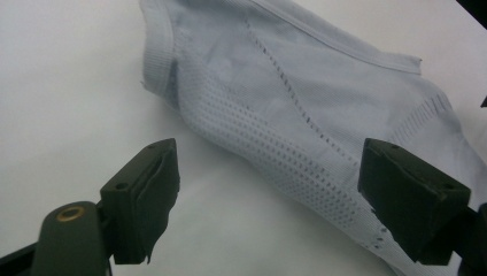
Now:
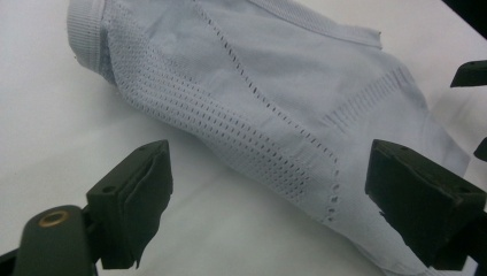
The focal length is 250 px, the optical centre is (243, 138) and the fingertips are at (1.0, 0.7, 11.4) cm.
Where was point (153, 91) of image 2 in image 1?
[214, 118]
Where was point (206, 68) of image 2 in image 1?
[262, 97]
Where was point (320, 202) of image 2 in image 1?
[368, 231]
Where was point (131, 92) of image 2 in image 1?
[194, 119]
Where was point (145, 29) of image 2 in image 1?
[202, 55]
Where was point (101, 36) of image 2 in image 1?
[171, 66]
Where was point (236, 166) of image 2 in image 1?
[288, 192]
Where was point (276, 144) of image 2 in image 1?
[330, 175]
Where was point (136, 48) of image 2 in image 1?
[196, 75]
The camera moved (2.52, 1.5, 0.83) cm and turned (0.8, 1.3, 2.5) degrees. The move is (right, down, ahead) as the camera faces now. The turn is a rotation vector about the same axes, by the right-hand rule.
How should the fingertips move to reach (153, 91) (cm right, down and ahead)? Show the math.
Same point in image 1: (214, 118)
Lens distortion: small
Without the rotation = (214, 118) rotated by (-0.8, -1.3, -2.5) degrees = (207, 123)
Disparity in x = 207 - 153 = 54 px
Pixels from centre = 207 - 243 = -36 px
Depth = (focal length × move right - pixels from centre × move ahead) / disparity = (250 × 2.52 - (-36) × 0.83) / 54 = (630 - (-29.88)) / 54 = 659.88 / 54 = 12.2 cm
Right of the camera = (x - centre x) × depth / focal length = (153 - 243) × 12.2 / 250 = -4.4 cm
Down from the camera = (y - centre y) × depth / focal length = (91 - 138) × 12.2 / 250 = -2.3 cm
Offset = (right, down, depth) - fingertips = (-4.4, -2.3, 12.2) - (1.0, 0.7, 11.4) = (-5.4, -3.0, 0.8) cm
Between the fingers? no
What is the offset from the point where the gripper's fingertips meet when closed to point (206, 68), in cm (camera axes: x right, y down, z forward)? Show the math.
Same point in image 1: (262, 97)
Lens distortion: small
Without the rotation = (262, 97) rotated by (-0.8, -1.3, -2.5) degrees = (255, 100)
Disparity in x = 255 - 206 = 49 px
Pixels from centre = 255 - 243 = 12 px
Depth = (focal length × move right - pixels from centre × move ahead) / disparity = (250 × 2.52 - 12 × 0.83) / 49 = (630 - 9.96) / 49 = 620.04 / 49 = 12.7 cm
Right of the camera = (x - centre x) × depth / focal length = (206 - 243) × 12.7 / 250 = -1.9 cm
Down from the camera = (y - centre y) × depth / focal length = (68 - 138) × 12.7 / 250 = -3.6 cm
Offset = (right, down, depth) - fingertips = (-1.9, -3.6, 12.7) - (1.0, 0.7, 11.4) = (-2.9, -4.3, 1.3) cm
Between the fingers? no
